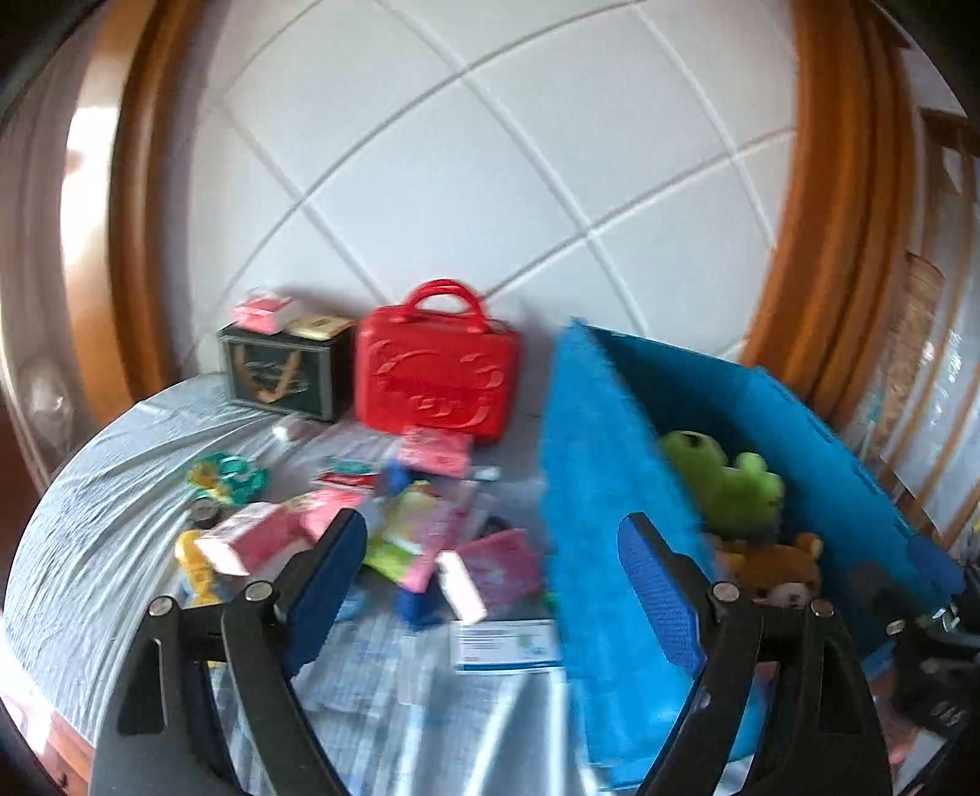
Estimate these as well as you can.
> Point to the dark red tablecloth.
no dark red tablecloth visible
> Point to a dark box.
x=282, y=374
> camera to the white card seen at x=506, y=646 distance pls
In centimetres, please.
40.5
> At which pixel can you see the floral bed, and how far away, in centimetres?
floral bed not visible
